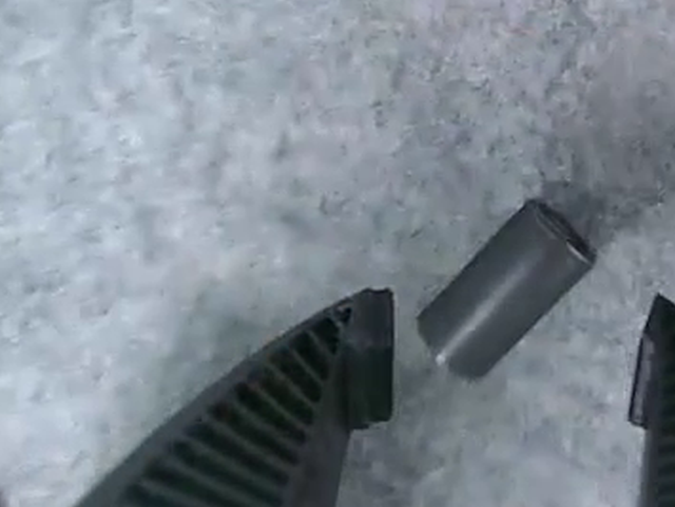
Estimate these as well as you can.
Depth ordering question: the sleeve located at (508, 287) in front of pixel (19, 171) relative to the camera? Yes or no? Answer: Yes
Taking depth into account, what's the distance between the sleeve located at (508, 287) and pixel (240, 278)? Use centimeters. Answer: Roughly 6.5 centimeters
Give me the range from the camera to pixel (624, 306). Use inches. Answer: Roughly 6.7 inches
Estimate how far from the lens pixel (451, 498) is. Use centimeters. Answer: Roughly 18.8 centimeters
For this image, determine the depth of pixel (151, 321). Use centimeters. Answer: Roughly 20.6 centimeters
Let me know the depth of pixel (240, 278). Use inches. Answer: Roughly 7.8 inches
